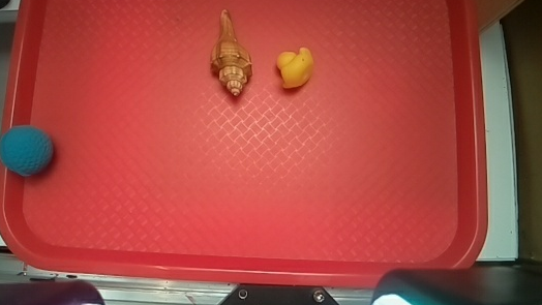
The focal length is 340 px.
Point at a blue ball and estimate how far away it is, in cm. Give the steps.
Position in the image: (27, 149)
Opposite edges: (26, 125), (26, 176)
Size in pixels = 176 - 125 = 51 px
Physical size ≈ 4.5 cm
Depth = focal length × physical size / size in pixels = 340 × 4.5 / 51 = 30.0 cm
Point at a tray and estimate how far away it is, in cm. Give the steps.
Position in the image: (247, 237)
Opposite edges: (6, 98), (483, 121)
Size in pixels = √((483 - 6)² + (121 - 98)²) = 478 px
Physical size ≈ 44.5 cm
Depth = focal length × physical size / size in pixels = 340 × 44.5 / 478 = 31.7 cm
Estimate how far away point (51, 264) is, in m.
0.30
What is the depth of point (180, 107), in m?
0.32
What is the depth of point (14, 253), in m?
0.30
